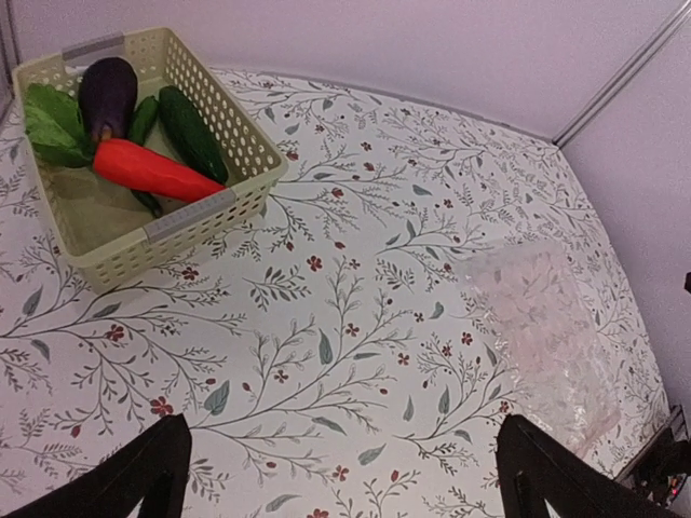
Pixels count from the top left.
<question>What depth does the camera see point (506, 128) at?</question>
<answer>Roughly 0.722 metres from the viewpoint.</answer>
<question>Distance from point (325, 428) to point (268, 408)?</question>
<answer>My estimate is 0.055 metres.</answer>
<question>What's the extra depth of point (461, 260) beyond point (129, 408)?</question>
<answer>Looks like 0.215 metres.</answer>
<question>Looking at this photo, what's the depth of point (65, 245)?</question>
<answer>0.220 metres or so.</answer>
